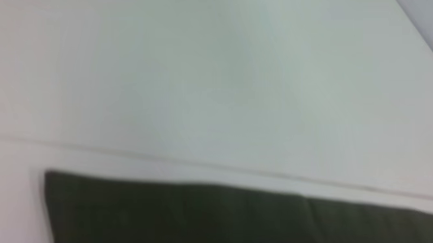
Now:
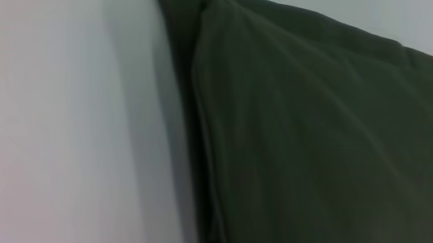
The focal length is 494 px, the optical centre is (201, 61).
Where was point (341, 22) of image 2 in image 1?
[243, 187]
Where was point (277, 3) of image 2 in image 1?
[178, 184]
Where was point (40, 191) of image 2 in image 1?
out of view
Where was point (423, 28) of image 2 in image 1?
[326, 169]
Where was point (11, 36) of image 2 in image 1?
out of view
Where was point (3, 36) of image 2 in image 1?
out of view
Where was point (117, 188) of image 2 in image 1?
out of view
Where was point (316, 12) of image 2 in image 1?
[218, 183]
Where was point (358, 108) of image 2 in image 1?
out of view
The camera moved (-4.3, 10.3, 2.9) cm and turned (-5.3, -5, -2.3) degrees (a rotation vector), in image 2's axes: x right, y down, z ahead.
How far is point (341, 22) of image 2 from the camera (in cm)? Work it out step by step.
Match in image 1: (243, 187)
Lens distortion: small
Corrected for the turn = (243, 187) rotated by (5.3, 5, 2.3) degrees = (281, 143)
Disparity in y = 143 - 22 = 121 px
Pixels from centre = 143 - 61 = 82 px
Depth = (focal length × move down - pixels from centre × move ahead) / disparity = (494 × 10.3 - 82 × 2.9) / 121 = (5088.2 - 237.8) / 121 = 4850.4 / 121 = 40.1 cm
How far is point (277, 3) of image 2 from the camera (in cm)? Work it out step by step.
Match in image 1: (178, 184)
Lens distortion: small
Corrected for the turn = (178, 184) rotated by (5.3, 5, 2.3) degrees = (217, 136)
Disparity in y = 136 - 3 = 133 px
Pixels from centre = 136 - 61 = 75 px
Depth = (focal length × move down - pixels from centre × move ahead) / disparity = (494 × 10.3 - 75 × 2.9) / 133 = (5088.2 - 217.5) / 133 = 4870.7 / 133 = 36.6 cm
